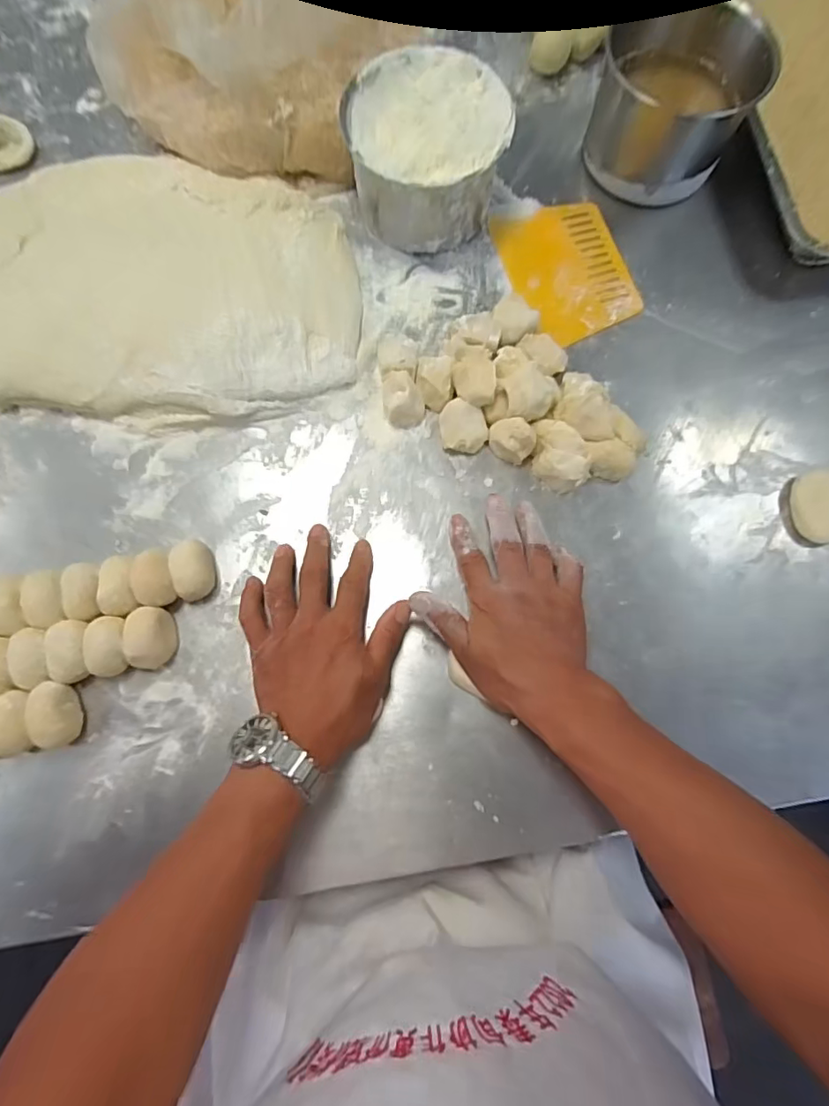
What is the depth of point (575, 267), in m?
0.558
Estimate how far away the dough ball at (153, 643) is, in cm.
45.0
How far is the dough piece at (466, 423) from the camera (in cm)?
50.2
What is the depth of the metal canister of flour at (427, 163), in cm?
53.6
